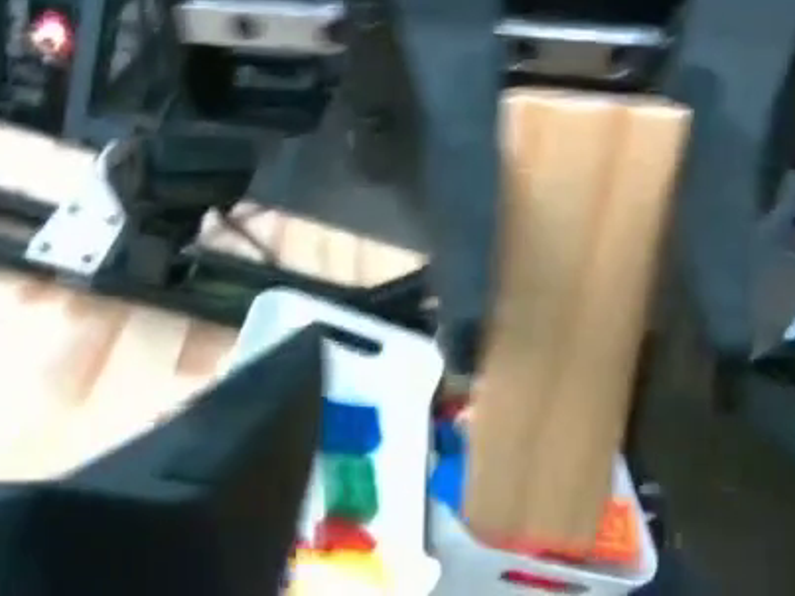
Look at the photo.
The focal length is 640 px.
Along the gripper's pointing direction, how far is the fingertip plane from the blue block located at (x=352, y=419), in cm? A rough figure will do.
30 cm
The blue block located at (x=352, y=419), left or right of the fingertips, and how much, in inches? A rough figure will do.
2 in left
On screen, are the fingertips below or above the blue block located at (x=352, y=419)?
above
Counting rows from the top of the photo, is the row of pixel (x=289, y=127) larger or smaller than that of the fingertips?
smaller
